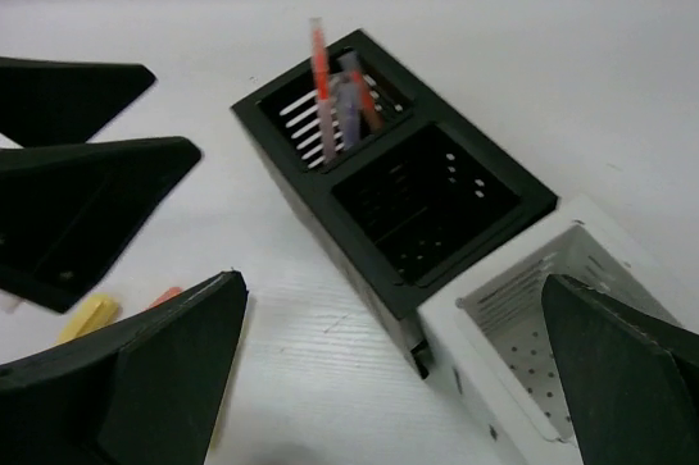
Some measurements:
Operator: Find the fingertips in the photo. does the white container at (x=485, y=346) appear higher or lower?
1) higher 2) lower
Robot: 2
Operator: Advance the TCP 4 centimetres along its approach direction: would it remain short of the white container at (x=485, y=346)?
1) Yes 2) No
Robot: 2
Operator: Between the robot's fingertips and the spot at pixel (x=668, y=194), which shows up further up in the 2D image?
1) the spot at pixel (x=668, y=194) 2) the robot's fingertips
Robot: 1
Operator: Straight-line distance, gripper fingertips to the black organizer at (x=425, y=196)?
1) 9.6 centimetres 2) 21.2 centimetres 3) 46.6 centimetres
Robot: 2
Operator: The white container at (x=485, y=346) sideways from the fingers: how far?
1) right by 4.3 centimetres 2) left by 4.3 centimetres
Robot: 1
